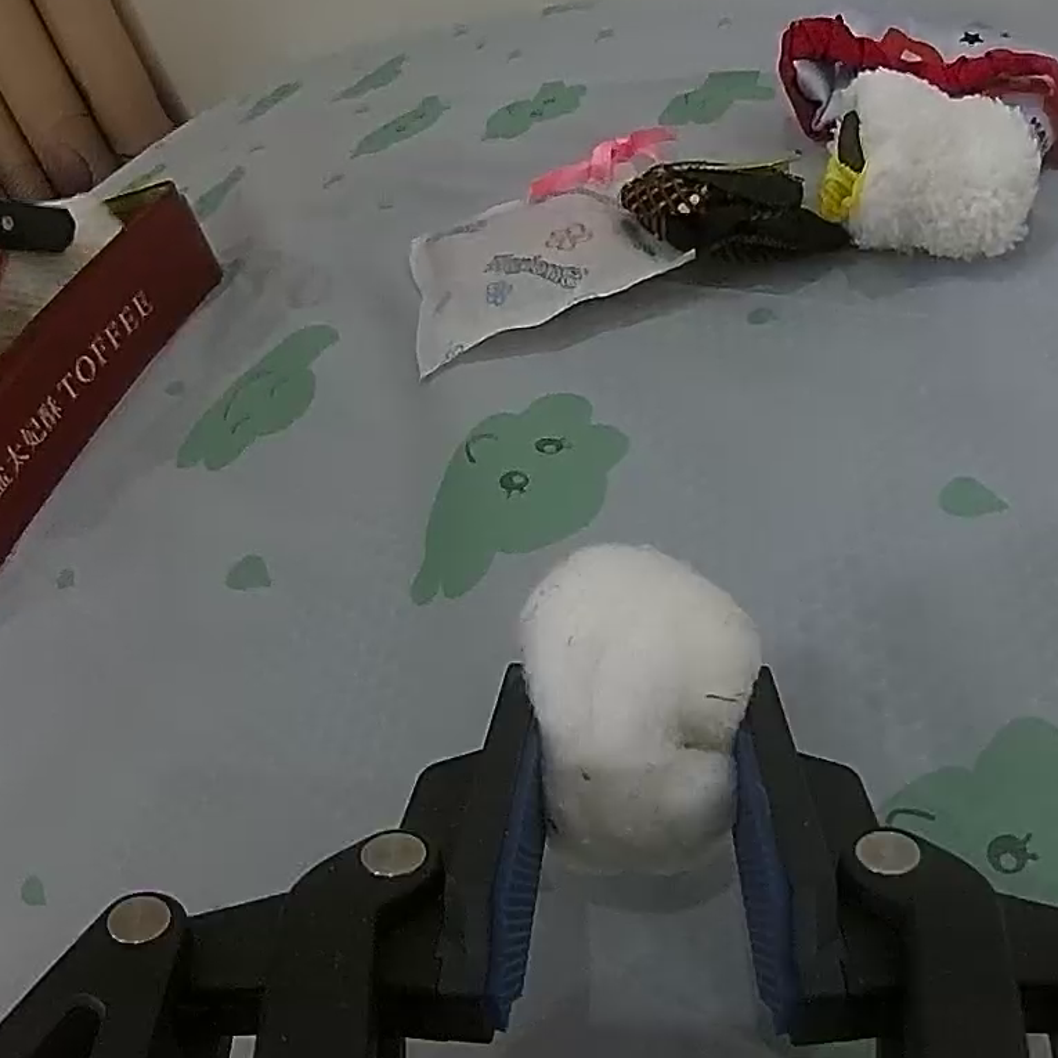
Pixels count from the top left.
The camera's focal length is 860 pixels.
What's the length of the vector from the pink bow @ (645,143) to the white fluffy ball @ (638,654)? Roughly is fine. -> ~9 in.
Give me the range from the camera to the white fluffy ball @ (638,654). Roughly is fine. -> ~4 in.
Width of the white fluffy ball @ (638,654) greater than 3 in? -> Nope.
